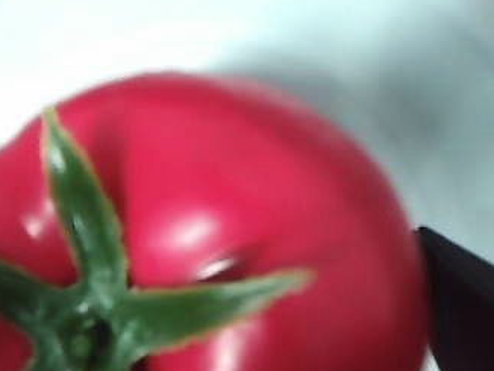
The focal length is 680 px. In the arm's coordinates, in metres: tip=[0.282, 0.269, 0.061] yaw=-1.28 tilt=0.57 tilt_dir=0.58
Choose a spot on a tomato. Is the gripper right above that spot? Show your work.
Tomato: pixel (229, 180)
Spot straight below the gripper: (178, 251)
Gap right in the image ~ 0.013 m
Gap up in the image ~ 0.011 m
Image right, in the arm's axes = (cos(yaw), sin(yaw)) = (cos(-1.28), sin(-1.28)) = (0.287, -0.958)
Image up, in the arm's axes = (-sin(yaw), cos(yaw)) = (0.958, 0.287)
Move = gap right * image right + gap up * image up = 0.013 * (0.287, -0.958) + 0.011 * (0.958, 0.287) = (0.014, -0.009) m
Goal = tip + move = (0.282, 0.269) + (0.014, -0.009) = (0.296, 0.260) m
Length of the move = sqrt(0.014**2 + (-0.009)**2) = 0.017 m
Lined up (within 0.02 m)? 0.017 < 0.02, so yes
